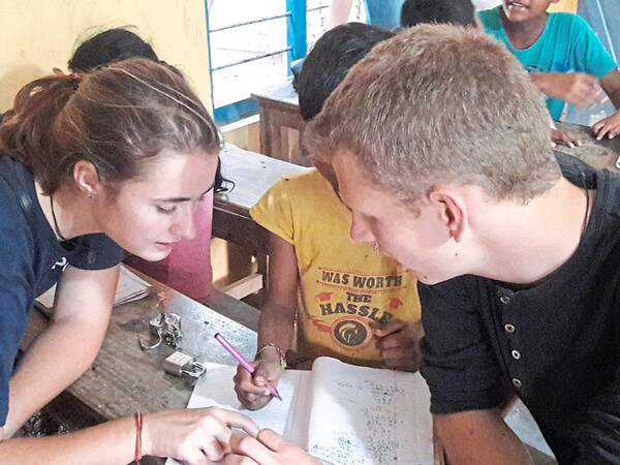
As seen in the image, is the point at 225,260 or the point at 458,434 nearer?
the point at 458,434

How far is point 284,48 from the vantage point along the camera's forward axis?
3.45m

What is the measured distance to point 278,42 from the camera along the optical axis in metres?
3.50

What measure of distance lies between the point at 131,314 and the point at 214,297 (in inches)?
28.9

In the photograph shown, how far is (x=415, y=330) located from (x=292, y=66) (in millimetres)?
1987

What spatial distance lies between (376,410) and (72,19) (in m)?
1.63

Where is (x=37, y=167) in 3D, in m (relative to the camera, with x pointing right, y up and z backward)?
(-0.42, 0.10, -1.04)

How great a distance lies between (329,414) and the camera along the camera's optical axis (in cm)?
107

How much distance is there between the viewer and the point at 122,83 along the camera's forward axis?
1.02 m

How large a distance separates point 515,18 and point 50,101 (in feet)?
7.15

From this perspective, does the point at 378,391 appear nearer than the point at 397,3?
Yes

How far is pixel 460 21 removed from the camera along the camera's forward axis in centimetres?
231

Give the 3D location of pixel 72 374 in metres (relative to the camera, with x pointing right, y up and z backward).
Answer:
(-0.42, -0.25, -1.18)

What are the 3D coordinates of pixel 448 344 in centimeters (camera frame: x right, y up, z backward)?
(22, -18, -108)

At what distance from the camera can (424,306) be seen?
110 centimetres

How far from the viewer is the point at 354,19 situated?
365 cm

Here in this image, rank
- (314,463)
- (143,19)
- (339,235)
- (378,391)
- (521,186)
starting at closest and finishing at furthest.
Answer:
(521,186), (314,463), (378,391), (339,235), (143,19)

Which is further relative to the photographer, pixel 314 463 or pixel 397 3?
pixel 397 3

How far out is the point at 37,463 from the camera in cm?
98

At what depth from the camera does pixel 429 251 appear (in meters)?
0.86

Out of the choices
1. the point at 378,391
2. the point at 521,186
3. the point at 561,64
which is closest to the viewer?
the point at 521,186

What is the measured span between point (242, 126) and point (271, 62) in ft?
1.81

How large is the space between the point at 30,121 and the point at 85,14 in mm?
1216
